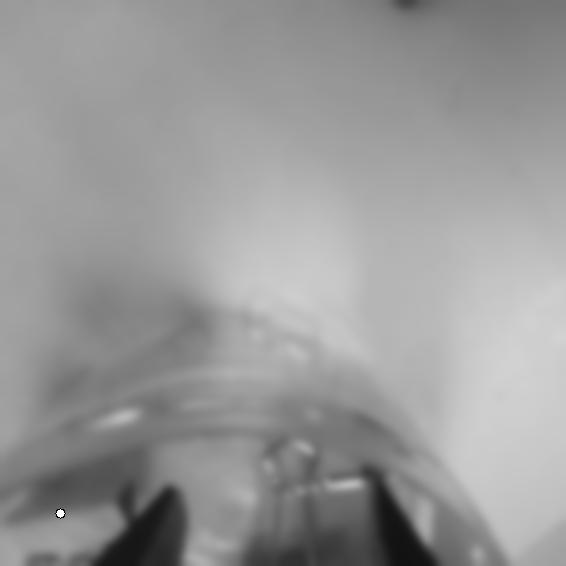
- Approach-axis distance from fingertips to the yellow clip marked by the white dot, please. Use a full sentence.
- The yellow clip marked by the white dot lies ahead of the gripper tips, along the gripper axis, by 0.4 inches.
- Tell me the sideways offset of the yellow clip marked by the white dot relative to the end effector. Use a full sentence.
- The off-center distance of the yellow clip marked by the white dot from the gripper centerline is 1.8 inches to the left.
